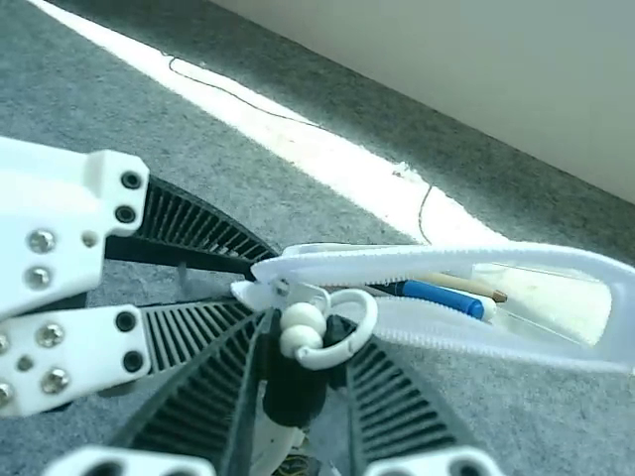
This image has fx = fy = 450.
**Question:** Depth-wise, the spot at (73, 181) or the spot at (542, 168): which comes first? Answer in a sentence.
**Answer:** That would be the spot at (73, 181).

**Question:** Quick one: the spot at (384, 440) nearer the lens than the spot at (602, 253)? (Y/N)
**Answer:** Y

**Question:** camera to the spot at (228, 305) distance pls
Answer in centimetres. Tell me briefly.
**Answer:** Roughly 13.9 centimetres from the viewpoint.

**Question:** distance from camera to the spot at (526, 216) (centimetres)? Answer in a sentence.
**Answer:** It's roughly 40.9 centimetres from the lens.

